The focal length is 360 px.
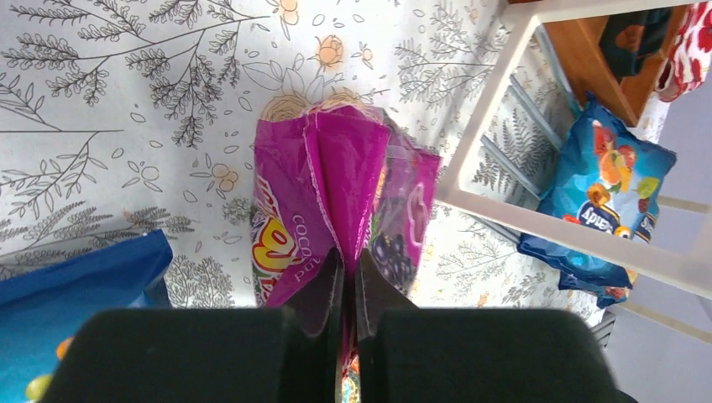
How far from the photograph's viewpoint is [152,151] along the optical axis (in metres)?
0.19

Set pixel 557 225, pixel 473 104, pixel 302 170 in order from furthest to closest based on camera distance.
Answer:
pixel 473 104
pixel 557 225
pixel 302 170

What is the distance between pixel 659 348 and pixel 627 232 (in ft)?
1.66

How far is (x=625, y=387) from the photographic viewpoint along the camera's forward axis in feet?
2.56

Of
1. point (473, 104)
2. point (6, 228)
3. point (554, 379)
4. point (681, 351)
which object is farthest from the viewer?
point (681, 351)

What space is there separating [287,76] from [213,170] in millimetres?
73

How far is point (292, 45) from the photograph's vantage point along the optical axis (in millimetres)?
219

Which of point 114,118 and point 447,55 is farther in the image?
point 447,55

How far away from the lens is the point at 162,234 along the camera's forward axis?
0.613 ft

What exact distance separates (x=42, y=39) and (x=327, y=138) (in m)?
0.14

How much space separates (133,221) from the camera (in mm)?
194

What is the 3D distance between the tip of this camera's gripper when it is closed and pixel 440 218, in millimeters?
211

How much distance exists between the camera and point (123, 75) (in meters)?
0.17

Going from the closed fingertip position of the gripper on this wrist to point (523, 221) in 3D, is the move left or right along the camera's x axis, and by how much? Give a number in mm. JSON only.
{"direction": "right", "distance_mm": 113}

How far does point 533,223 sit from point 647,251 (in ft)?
0.20

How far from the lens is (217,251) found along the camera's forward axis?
226 millimetres

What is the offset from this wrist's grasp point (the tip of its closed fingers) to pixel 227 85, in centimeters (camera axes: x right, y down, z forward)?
(-7.2, -8.7, 5.4)

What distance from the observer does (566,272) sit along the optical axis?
1.354 feet

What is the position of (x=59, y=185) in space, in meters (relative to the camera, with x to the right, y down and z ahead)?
(-0.144, -0.009, 0.171)

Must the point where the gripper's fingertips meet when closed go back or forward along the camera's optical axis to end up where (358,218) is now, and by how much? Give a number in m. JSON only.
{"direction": "back", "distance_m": 0.026}

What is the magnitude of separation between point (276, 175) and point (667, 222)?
0.81 metres

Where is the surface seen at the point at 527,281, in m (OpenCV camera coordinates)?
(0.232, 0.104, 0.491)

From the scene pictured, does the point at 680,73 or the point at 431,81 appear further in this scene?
the point at 680,73

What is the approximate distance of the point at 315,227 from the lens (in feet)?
0.45

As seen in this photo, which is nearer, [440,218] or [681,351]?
[440,218]

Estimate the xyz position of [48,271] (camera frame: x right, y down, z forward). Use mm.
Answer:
(-143, 30, 165)

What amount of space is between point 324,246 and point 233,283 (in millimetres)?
128
